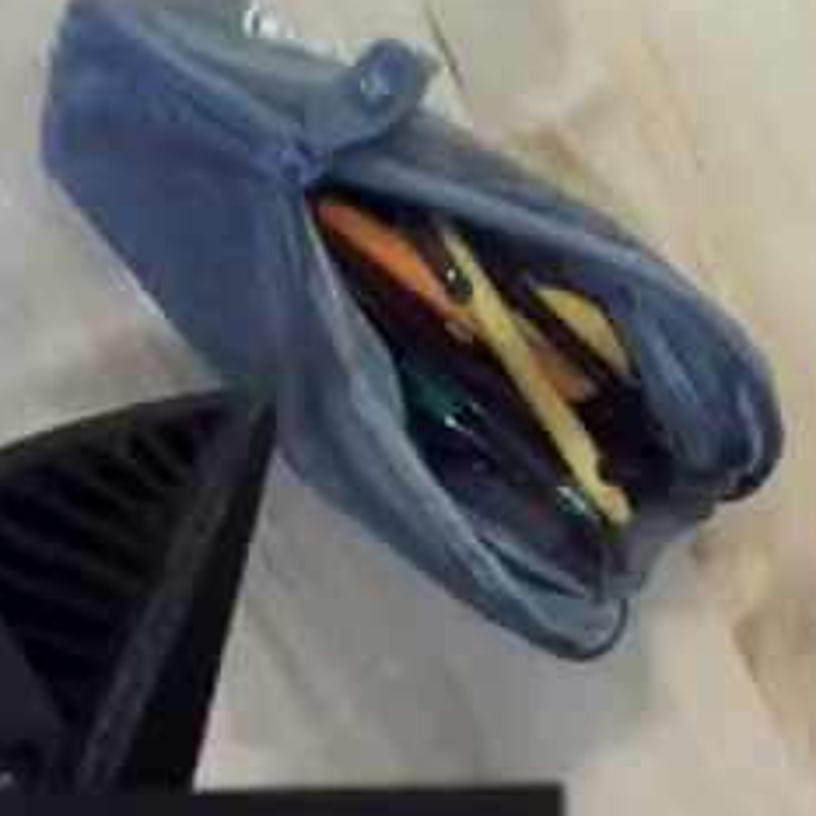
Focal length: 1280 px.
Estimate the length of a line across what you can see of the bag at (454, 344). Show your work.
Actual span ≈ 23.0 cm
Opposite edges: (64, 15), (680, 535)
Apparent span = √((680 − 64)² + (535 − 15)²) = 806 px
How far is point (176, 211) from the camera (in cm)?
33.6
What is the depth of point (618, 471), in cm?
38.8
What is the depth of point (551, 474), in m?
0.378
